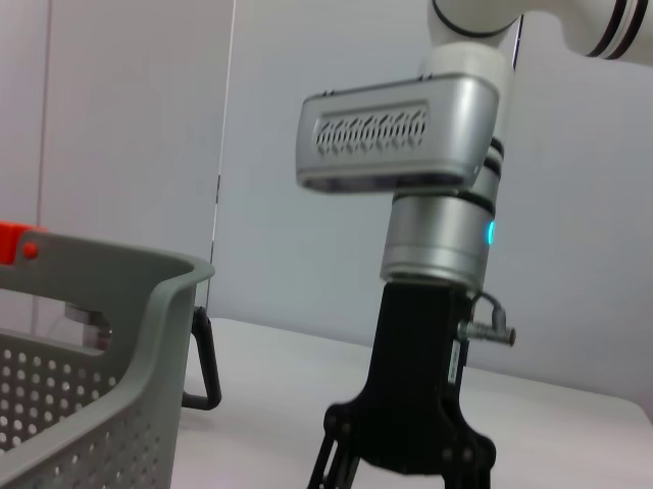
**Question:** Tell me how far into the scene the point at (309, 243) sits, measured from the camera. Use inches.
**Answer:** Around 35.4 in

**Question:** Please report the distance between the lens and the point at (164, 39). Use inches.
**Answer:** Around 33.2 in

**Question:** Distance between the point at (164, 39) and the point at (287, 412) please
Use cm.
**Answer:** Around 52.9 cm

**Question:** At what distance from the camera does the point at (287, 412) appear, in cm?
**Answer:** Around 61.8 cm

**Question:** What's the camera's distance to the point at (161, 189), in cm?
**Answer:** Around 89.0 cm

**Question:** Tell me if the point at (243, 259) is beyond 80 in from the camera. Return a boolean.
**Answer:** False

